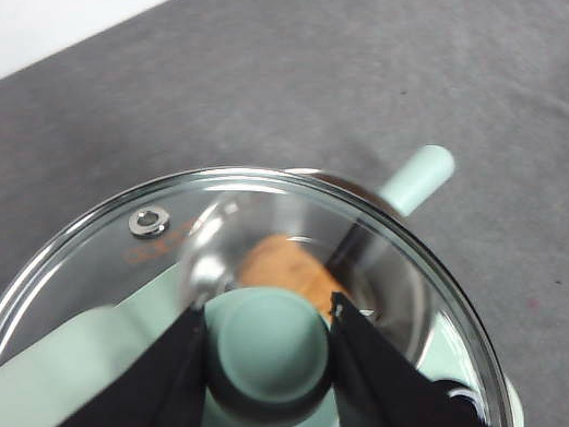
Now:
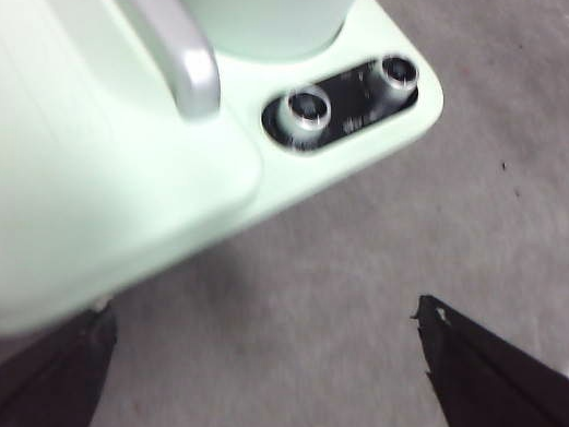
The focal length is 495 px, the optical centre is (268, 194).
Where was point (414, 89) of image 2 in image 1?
hidden
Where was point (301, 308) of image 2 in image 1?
out of view
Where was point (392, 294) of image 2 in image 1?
out of view
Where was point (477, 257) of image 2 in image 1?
out of view
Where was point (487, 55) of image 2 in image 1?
[552, 271]
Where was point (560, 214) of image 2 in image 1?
out of view
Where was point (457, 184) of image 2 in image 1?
out of view
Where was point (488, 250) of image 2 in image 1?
out of view
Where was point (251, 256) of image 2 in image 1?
out of view
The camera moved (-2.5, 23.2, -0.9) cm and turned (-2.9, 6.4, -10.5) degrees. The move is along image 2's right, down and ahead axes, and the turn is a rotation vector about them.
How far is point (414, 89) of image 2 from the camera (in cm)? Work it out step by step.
In image 1: hidden, so can't triangulate
Estimated depth ≈ 35.9 cm
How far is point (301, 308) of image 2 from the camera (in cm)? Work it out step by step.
In image 1: out of view, so can't triangulate
Estimated depth ≈ 33.9 cm
